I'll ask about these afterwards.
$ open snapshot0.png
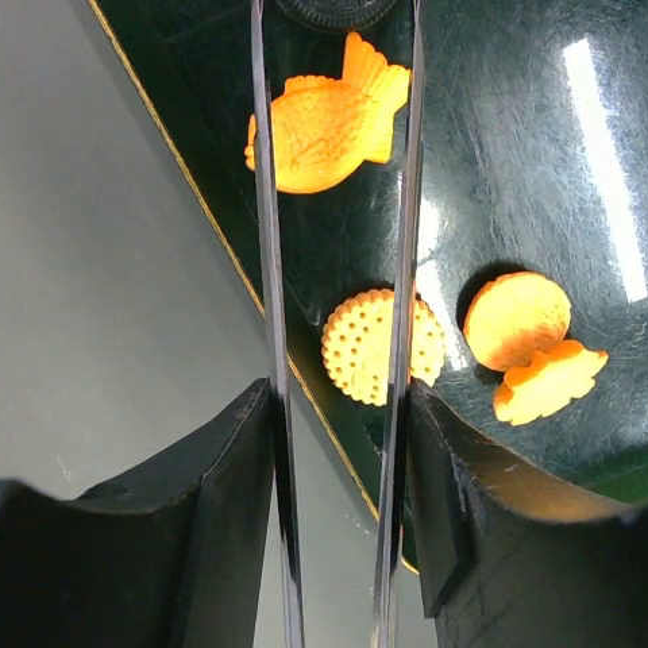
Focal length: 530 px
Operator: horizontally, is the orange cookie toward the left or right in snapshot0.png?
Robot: Right.
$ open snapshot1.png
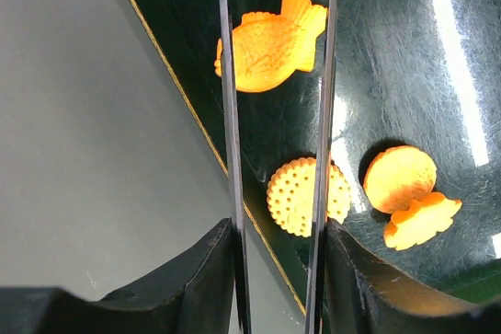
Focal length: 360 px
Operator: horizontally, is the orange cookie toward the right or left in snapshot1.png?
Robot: Right.
